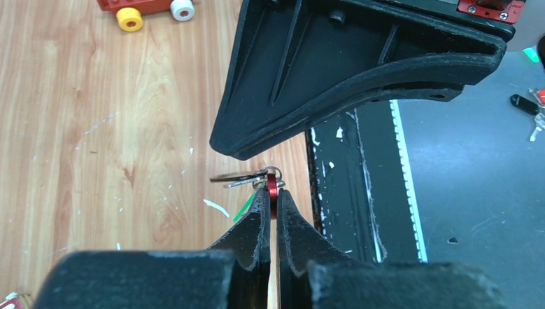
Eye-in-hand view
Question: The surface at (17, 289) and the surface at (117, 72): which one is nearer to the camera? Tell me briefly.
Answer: The closer one is the surface at (17, 289).

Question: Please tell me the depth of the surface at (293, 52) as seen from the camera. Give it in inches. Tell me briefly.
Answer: Somewhere near 5.2 inches.

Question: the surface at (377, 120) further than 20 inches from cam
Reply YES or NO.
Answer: NO

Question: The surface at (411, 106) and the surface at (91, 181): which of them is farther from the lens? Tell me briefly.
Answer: The surface at (411, 106), it's more distant.

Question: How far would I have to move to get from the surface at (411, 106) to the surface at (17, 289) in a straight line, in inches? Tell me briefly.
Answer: Close to 19.5 inches.

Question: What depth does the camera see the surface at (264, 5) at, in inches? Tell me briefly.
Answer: Its depth is about 5.3 inches.

